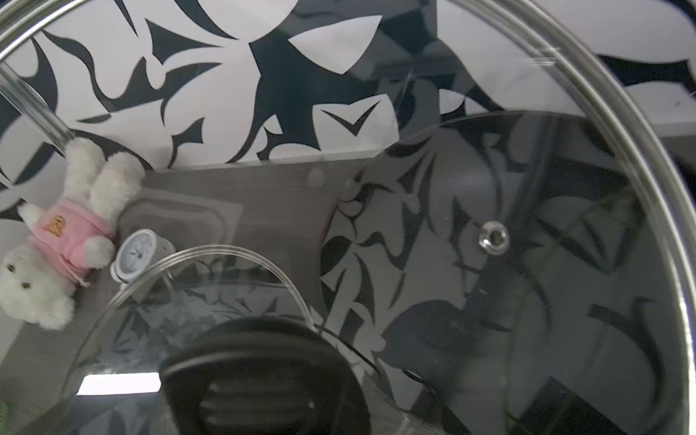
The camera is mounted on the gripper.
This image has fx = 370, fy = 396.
- the point at (438, 55) z-depth: 0.47 meters.
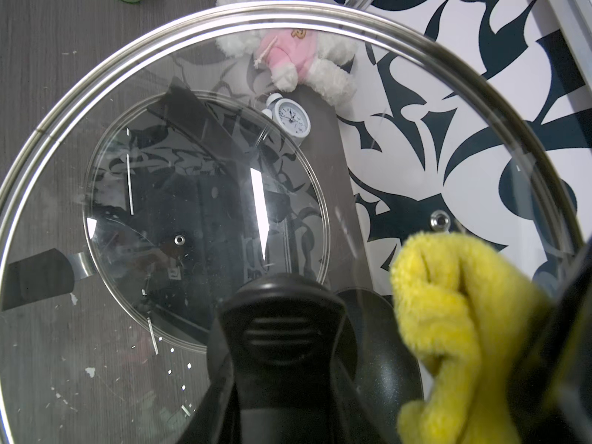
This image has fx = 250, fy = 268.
- the point at (541, 168) z-depth: 0.12 meters.
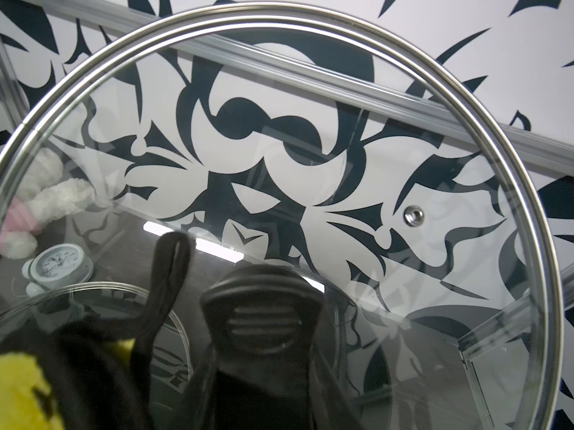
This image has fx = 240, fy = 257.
- the point at (144, 81) z-depth: 0.44 meters.
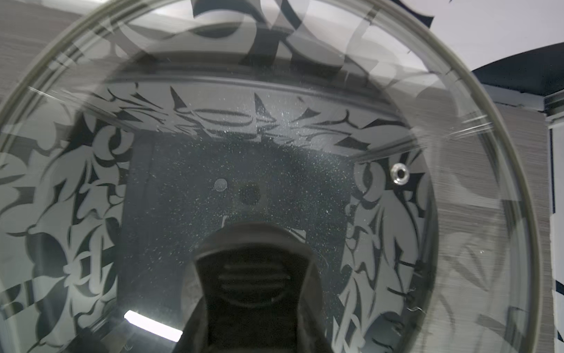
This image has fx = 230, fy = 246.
- the point at (299, 352) z-depth: 0.07 meters.
